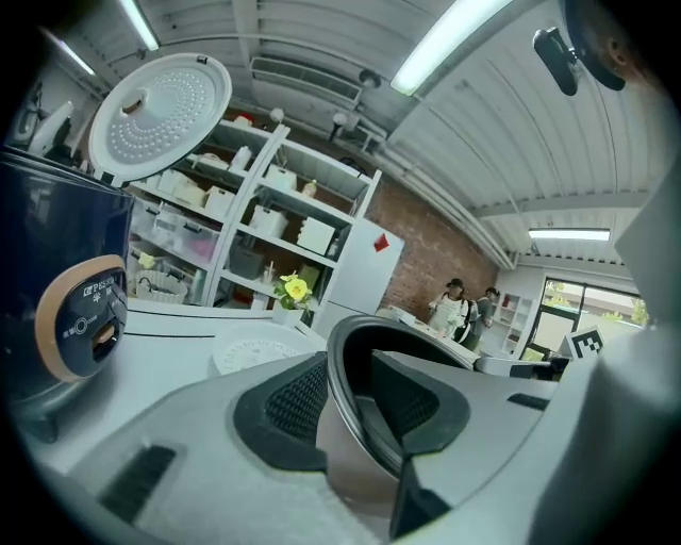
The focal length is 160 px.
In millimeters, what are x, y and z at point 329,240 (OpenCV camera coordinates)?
(-137, -275, 1345)

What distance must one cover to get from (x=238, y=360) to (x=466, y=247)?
134.89 inches

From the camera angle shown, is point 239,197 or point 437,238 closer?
point 239,197

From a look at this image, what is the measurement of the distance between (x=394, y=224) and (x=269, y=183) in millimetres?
1622

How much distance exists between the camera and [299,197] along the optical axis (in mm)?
1222

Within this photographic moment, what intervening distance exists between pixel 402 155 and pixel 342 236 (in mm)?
1609

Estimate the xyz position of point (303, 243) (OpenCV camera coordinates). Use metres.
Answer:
(-0.346, -0.241, 1.297)

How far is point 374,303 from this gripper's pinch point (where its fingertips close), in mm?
1483

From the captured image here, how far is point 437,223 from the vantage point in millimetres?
2321

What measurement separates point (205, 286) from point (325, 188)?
64.14 inches

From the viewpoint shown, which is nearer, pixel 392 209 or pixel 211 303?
pixel 211 303

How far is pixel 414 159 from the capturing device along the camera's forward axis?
1912 millimetres

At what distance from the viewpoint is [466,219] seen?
6.914 ft

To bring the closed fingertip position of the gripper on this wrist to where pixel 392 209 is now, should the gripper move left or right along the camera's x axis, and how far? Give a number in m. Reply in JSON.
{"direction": "right", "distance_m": 0.636}

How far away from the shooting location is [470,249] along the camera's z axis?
2600mm

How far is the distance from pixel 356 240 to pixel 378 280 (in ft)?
1.44

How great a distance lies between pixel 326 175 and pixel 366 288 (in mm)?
1226

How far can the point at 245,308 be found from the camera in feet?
5.09

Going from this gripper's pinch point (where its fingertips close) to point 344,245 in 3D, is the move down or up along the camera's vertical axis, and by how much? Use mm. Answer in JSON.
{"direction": "up", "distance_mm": 282}

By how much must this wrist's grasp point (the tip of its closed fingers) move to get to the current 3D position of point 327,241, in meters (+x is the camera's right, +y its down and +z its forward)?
(-0.163, -0.318, 1.229)

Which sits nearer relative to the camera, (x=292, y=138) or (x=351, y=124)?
(x=351, y=124)

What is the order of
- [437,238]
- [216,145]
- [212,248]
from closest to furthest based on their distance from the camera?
[212,248] < [216,145] < [437,238]

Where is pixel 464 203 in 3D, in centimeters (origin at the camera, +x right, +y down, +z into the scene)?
(204.5, -117.9, 227.1)

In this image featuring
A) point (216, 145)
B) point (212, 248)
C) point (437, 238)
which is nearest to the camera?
point (212, 248)

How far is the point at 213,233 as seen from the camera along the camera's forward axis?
1031 mm

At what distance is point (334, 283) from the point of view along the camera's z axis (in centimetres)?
141.9

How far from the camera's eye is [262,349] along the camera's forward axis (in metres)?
0.29
